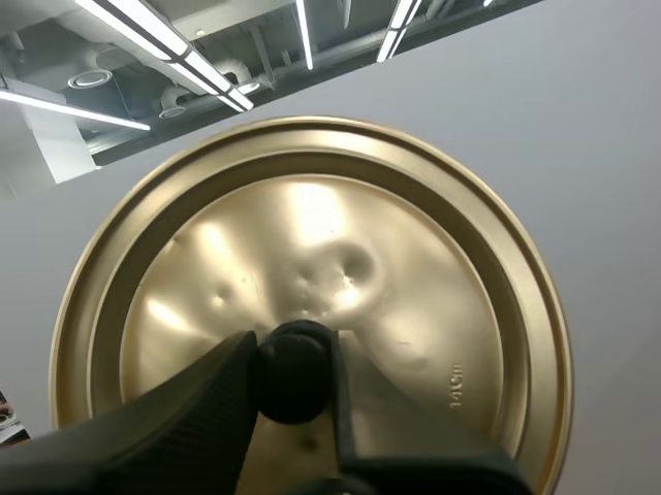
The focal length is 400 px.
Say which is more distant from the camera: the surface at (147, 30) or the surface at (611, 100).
In this photo, of the surface at (147, 30) and the surface at (611, 100), the more distant one is the surface at (147, 30).
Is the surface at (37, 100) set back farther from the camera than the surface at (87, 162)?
no
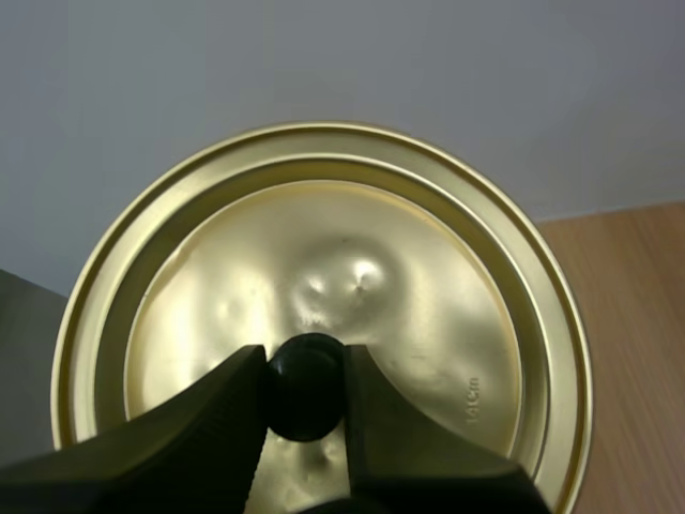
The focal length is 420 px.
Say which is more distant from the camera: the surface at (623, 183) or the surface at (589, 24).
In this photo, of the surface at (623, 183) and the surface at (589, 24), the more distant one is the surface at (623, 183).
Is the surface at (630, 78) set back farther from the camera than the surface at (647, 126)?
no
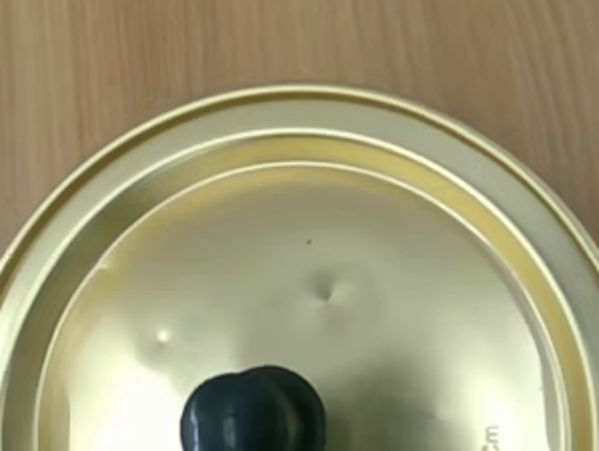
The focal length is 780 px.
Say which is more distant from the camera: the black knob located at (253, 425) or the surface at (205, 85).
In this photo, of the black knob located at (253, 425) and the surface at (205, 85), the more distant one is the surface at (205, 85).
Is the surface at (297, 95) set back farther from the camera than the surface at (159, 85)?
no
